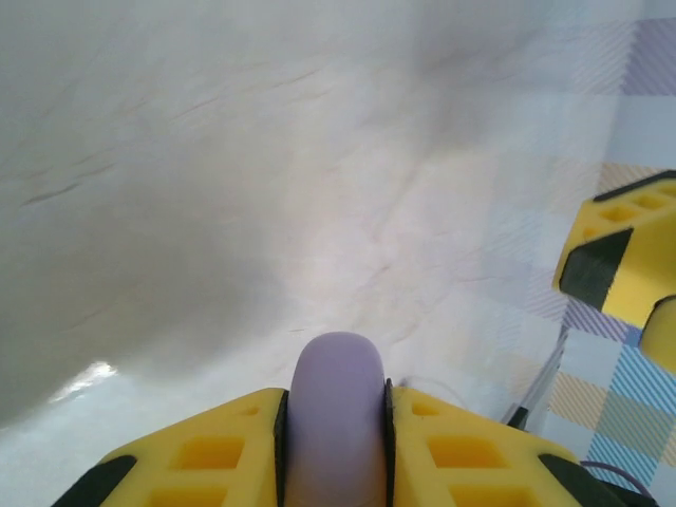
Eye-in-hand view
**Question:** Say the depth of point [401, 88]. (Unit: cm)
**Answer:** Close to 15.4 centimeters.

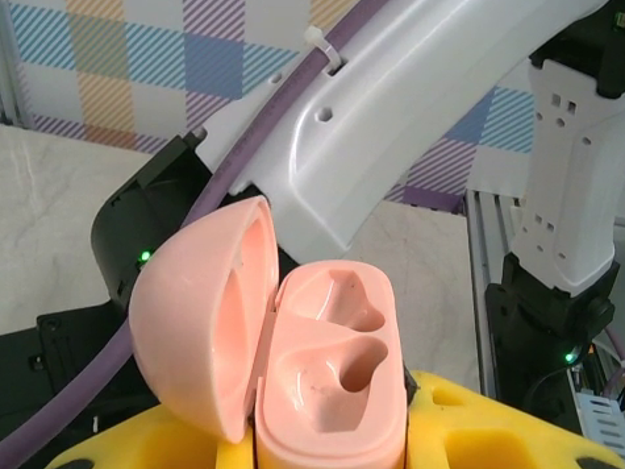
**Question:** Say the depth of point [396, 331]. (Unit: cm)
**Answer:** Close to 8.0 centimeters.

